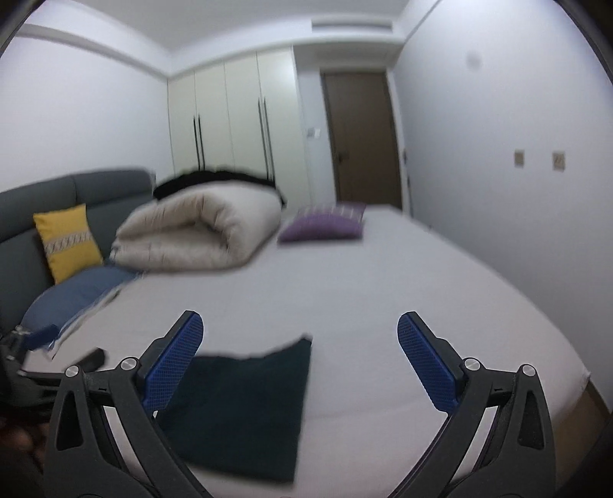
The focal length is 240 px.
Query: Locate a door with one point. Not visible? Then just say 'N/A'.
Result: column 360, row 138
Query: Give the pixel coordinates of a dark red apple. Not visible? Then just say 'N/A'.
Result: N/A
